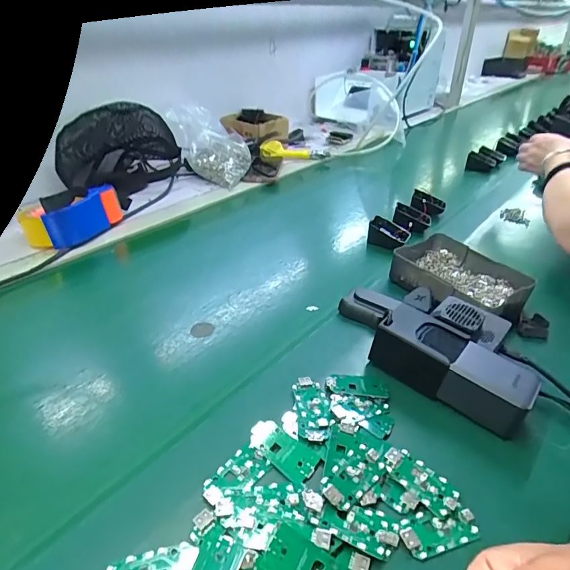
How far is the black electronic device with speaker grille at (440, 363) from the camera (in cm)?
48.4
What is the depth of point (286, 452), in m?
0.369
